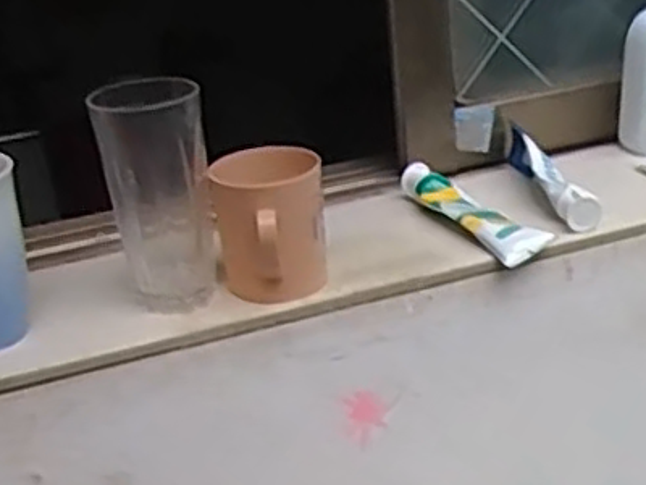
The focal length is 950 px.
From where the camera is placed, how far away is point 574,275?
772mm

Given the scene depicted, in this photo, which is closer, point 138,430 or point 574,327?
point 138,430

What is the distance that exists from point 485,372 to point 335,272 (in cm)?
15.2

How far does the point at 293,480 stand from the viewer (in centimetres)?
72.9

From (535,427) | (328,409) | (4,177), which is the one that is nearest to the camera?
(4,177)

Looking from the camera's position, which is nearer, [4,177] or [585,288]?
[4,177]

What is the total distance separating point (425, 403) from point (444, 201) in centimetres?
18.4

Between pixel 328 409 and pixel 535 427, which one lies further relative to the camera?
pixel 535 427

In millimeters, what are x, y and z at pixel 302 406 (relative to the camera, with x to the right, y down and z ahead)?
(-15, 125, 712)

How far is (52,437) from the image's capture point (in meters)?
0.656

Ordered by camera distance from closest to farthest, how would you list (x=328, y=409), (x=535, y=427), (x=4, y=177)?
1. (x=4, y=177)
2. (x=328, y=409)
3. (x=535, y=427)

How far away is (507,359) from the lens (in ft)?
2.532

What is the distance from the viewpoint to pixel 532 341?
0.777m

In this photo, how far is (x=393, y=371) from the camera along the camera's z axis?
0.730m

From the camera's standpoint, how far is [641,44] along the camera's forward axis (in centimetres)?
89.7

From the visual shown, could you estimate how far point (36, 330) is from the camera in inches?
26.82

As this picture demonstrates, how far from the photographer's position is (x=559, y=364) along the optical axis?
0.794m

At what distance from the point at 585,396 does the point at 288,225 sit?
1.073 ft

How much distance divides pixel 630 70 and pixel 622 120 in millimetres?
47

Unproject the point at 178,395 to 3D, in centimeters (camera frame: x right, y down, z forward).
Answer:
(-10.4, 11.0, 67.4)

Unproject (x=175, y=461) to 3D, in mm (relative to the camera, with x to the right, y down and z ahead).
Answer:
(-110, 163, 692)

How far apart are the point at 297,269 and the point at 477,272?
14.7 centimetres

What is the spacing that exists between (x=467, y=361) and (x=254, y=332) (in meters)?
0.186
